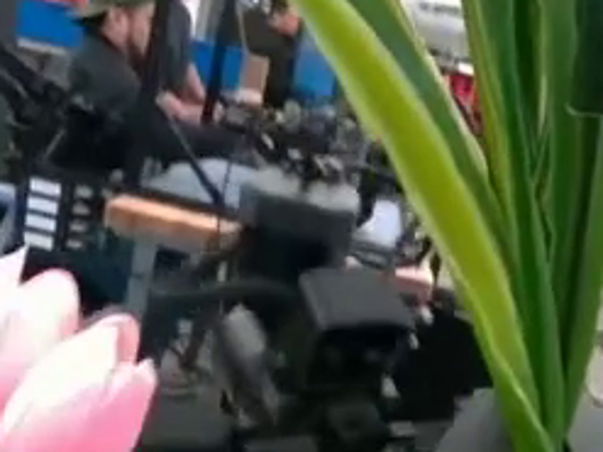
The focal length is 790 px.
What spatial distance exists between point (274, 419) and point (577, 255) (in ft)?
0.839

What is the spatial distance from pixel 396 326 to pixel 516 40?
266mm

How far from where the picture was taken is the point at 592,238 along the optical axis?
0.084 m

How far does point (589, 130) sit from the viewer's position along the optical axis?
8.3 centimetres

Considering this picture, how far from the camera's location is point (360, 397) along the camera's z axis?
0.347 metres

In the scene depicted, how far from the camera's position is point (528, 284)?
84mm

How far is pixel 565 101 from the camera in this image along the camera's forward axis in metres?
0.083

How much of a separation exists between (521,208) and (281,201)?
1.012 feet

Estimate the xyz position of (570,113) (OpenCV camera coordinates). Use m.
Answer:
(0.029, -0.012, 0.083)

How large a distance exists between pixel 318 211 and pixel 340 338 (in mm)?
80

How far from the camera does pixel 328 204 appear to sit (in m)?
0.394

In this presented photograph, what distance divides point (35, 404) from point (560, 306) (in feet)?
0.487

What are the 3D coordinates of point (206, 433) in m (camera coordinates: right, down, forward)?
(-0.037, 0.082, 0.316)

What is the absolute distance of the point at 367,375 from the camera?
35.0 cm

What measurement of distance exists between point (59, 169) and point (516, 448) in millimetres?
2347

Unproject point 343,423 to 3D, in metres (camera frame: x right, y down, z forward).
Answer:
(0.018, 0.084, 0.331)

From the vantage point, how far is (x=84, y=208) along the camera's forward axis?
2.397 m

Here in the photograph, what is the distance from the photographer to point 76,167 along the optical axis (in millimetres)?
2353
